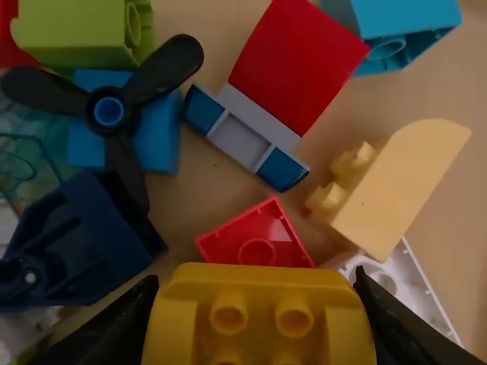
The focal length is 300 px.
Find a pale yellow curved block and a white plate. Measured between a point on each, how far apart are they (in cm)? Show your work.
Pale yellow curved block: pixel (402, 186), depth ≈ 8.7 cm
White plate: pixel (415, 293), depth ≈ 11.0 cm
Offset in the image plane ≈ 4.3 cm
Depth offset = 11.0 − 8.7 = 2.3 cm
Distance = √(offset in the image plane² + depth offset²) = √(4.3² + 2.3²) = 4.9 cm
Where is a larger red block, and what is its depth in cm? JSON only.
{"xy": [300, 57], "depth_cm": 9.2}
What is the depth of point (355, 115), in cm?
12.0
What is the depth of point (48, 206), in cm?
8.1
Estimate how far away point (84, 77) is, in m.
0.094
